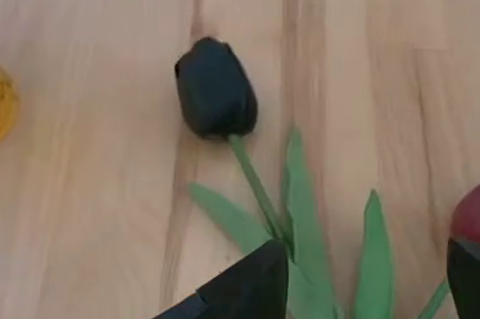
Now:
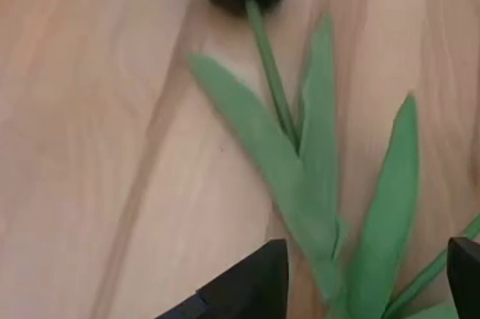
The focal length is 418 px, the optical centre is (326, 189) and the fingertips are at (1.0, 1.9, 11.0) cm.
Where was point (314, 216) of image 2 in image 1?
[316, 309]
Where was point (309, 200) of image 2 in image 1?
[311, 298]
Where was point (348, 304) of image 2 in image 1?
out of view
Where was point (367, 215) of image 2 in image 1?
[356, 296]
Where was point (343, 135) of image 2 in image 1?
[326, 235]
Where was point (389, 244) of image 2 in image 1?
[378, 316]
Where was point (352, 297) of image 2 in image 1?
out of view
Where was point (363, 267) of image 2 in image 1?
out of view
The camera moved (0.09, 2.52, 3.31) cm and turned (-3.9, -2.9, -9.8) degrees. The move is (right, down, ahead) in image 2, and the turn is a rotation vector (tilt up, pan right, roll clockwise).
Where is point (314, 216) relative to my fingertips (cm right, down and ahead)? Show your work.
Match in image 1: (316, 309)
Lens distortion: small
Corrected for the turn = (316, 309) rotated by (3.9, 2.9, 9.8) degrees = (320, 277)
Disparity in y = 277 - 216 = 61 px
Pixels from centre = 277 - 189 = 88 px
Depth = (focal length * move down - pixels from centre * move ahead) / disparity = (418 * 2.52 - 88 * 3.31) / 61 = (1053.36 - 291.28) / 61 = 762.08 / 61 = 12.5 cm
Right of the camera = (x - centre x) * depth / focal length = (314 - 326) * 12.5 / 418 = -0.4 cm
Down from the camera = (y - centre y) * depth / focal length = (216 - 189) * 12.5 / 418 = 0.8 cm
Offset = (right, down, depth) - fingertips = (-0.4, 0.8, 12.5) - (1.0, 1.9, 11.0) = (-1.4, -1.1, 1.5) cm
Between the fingers? no
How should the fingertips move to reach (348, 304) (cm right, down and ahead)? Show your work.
Match in image 1: out of view, so can't triangulate
Estimated depth ≈ 12.5 cm
Right of the camera = (x - centre x) * depth / focal length = (348 - 326) * 12.5 / 418 = 0.7 cm
Down from the camera = (y - centre y) * depth / focal length = (304 - 189) * 12.5 / 418 = 3.4 cm
Offset = (right, down, depth) - fingertips = (0.7, 3.4, 12.5) - (1.0, 1.9, 11.0) = (-0.3, 1.5, 1.5) cm
Between the fingers? no
